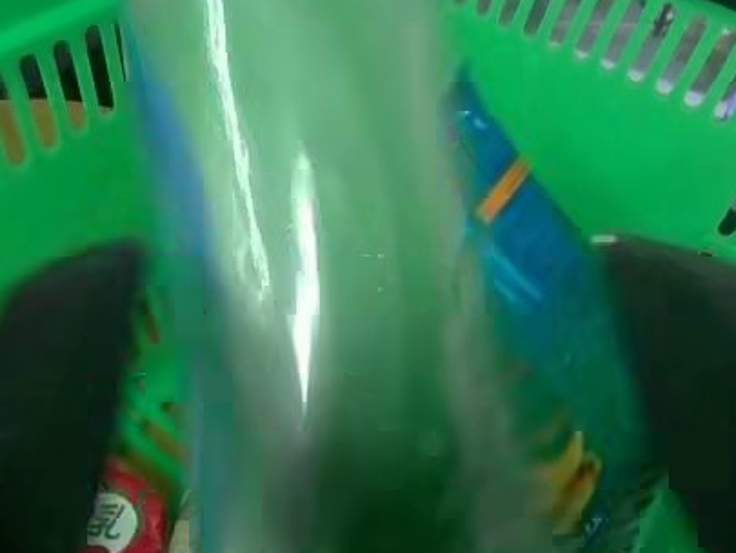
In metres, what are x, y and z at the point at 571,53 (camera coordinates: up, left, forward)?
(0.096, -0.087, 0.307)

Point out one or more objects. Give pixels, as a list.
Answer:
- green roll (300, 262)

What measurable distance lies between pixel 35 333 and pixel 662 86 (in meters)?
0.28

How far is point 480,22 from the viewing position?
318mm

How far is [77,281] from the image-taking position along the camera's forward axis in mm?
87

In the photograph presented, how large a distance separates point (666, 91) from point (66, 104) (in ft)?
0.76

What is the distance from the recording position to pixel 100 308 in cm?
8.5

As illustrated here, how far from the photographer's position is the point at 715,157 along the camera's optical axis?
0.30 m

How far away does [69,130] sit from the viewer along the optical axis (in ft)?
0.70

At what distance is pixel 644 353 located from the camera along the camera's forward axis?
0.09 meters

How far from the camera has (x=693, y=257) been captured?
0.301 ft

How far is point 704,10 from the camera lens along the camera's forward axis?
0.907 feet

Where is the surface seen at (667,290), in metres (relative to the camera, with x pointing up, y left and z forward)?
(-0.002, -0.035, 0.088)
